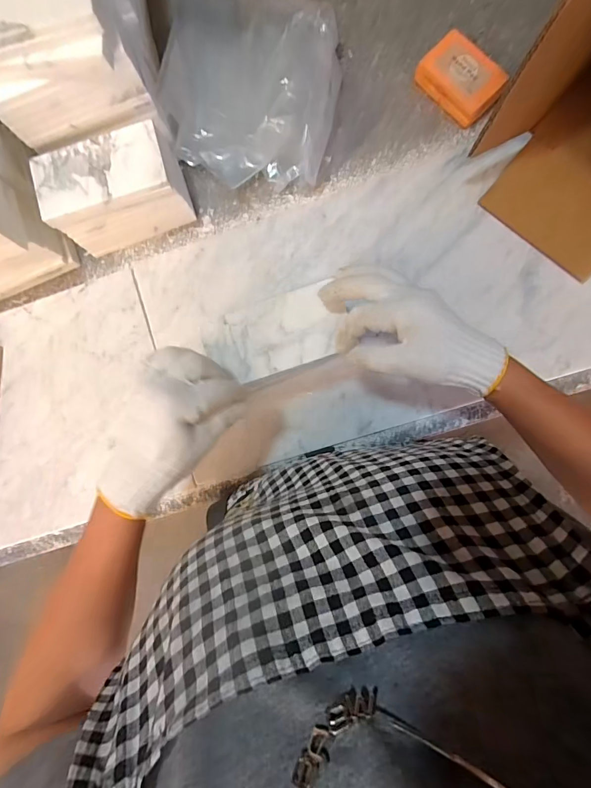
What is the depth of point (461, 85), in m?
0.47
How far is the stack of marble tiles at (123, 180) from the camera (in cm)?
47.6
